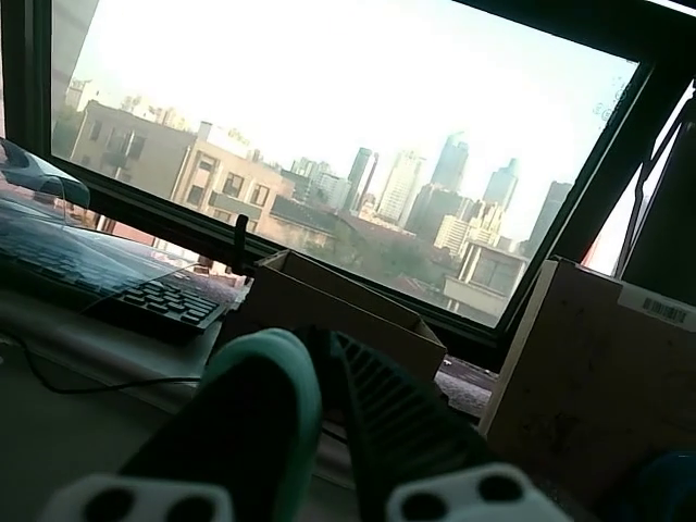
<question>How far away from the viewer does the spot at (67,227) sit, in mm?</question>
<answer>526 mm.</answer>
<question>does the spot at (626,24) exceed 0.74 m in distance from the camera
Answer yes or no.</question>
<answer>No.</answer>
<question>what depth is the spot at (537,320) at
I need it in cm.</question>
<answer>41.2 cm.</answer>
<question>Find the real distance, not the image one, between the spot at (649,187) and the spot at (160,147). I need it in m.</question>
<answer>0.683 m.</answer>
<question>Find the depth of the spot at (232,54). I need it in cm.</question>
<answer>71.7 cm.</answer>
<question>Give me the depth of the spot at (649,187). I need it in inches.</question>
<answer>24.4 in.</answer>
